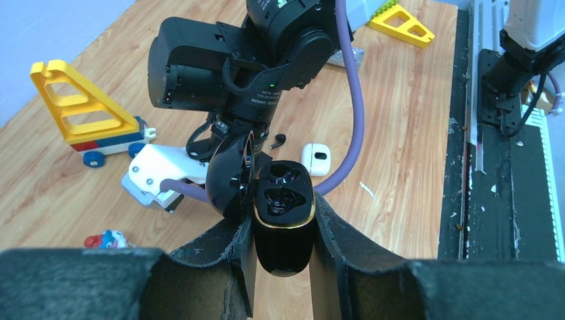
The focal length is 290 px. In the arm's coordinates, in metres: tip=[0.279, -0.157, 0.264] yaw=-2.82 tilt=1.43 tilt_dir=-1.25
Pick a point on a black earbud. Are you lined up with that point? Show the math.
Black earbud: at (281, 137)
Going straight down, the gripper lands at: (284, 196)
Gap right in the picture: about -0.011 m
Gap up in the picture: about 0.213 m
Picture right, in the arm's axes = (cos(yaw), sin(yaw)) = (cos(-2.82), sin(-2.82)) = (-0.949, -0.316)
Picture up, in the arm's axes = (-sin(yaw), cos(yaw)) = (0.316, -0.949)
Move = gap right * picture right + gap up * picture up = -0.011 * (-0.949, -0.316) + 0.213 * (0.316, -0.949) = (0.078, -0.199) m
New position = tip + move = (0.279, -0.157) + (0.078, -0.199) = (0.357, -0.356) m
Distance to move = sqrt(0.078^2 + (-0.199)^2) = 0.214 m
Lined up (within 0.02 m)? 0.214 >= 0.02, so no
